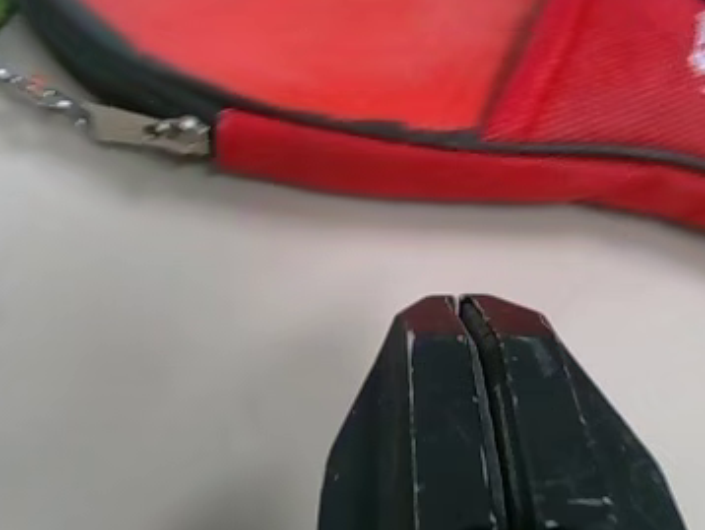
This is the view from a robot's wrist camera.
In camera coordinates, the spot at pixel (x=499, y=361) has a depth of 2.9 in.
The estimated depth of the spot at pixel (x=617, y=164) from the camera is 6.1 in.
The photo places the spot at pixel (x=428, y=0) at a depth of 7.1 in.
